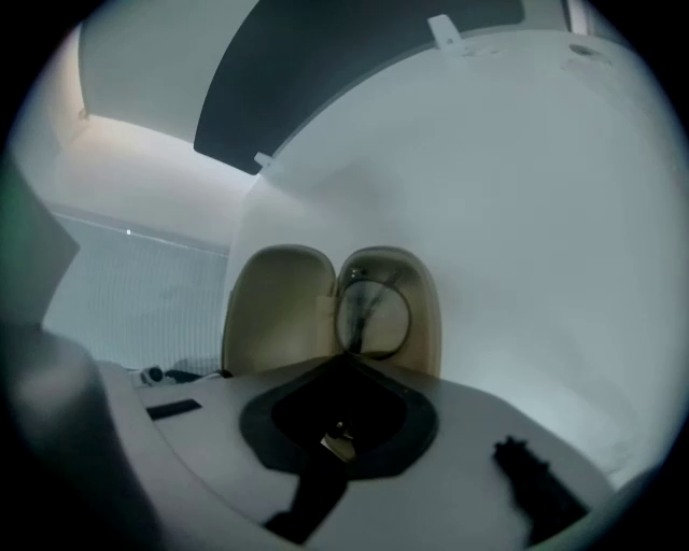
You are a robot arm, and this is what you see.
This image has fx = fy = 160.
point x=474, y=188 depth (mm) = 88
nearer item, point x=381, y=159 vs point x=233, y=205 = point x=381, y=159
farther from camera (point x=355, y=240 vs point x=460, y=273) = point x=355, y=240
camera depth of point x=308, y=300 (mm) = 140
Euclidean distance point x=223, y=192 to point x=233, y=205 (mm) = 77
